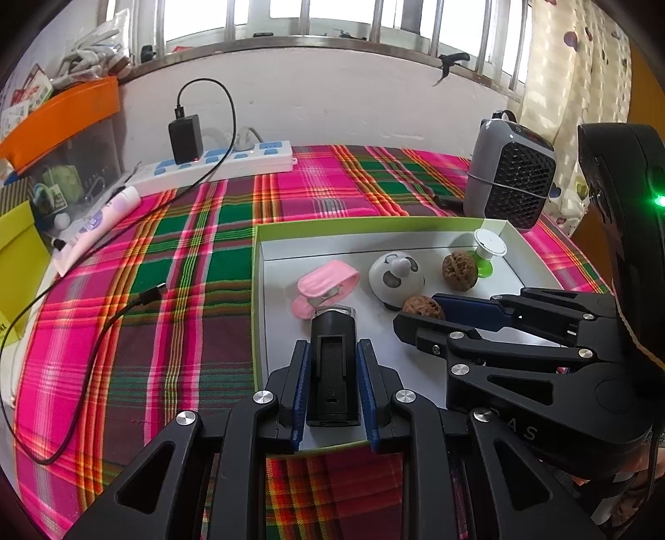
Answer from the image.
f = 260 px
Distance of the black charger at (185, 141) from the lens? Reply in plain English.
26.5 centimetres or so.
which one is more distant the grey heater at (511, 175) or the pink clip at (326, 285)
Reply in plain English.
The grey heater is more distant.
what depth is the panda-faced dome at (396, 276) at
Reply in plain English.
Its depth is about 16.7 centimetres.
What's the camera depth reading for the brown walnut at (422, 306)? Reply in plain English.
Depth: 14.8 centimetres.
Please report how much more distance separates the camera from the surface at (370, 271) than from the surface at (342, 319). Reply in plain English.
The gap is 3.8 centimetres.
